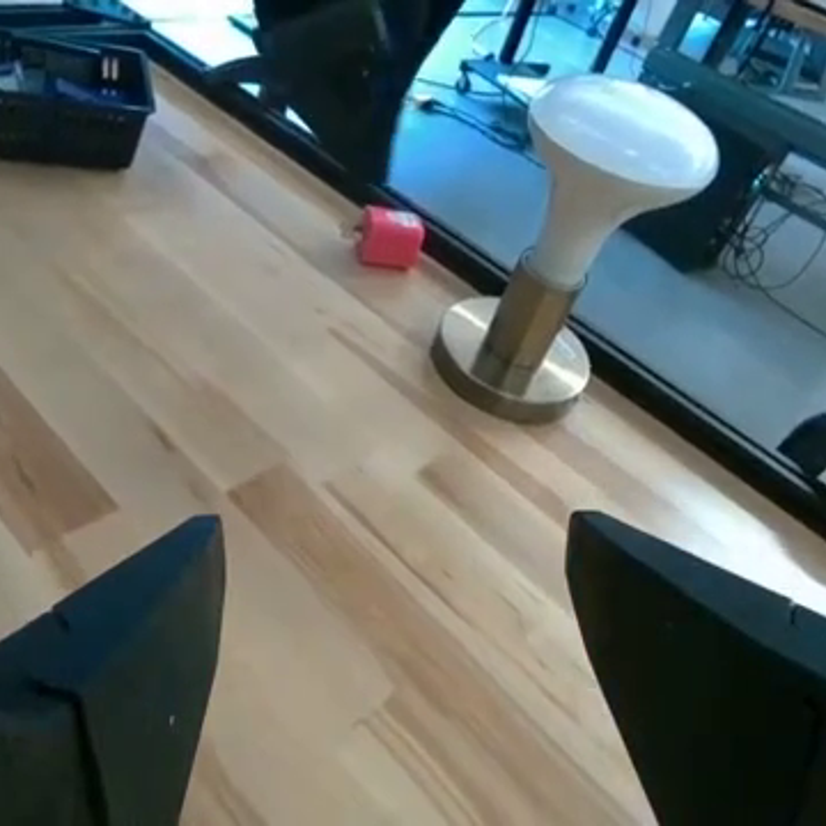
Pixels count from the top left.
approach-axis distance from fingertips to the metal stand located at (512, 359):
13.3 in.
the metal stand located at (512, 359) side relative to gripper (left/right):
Right.
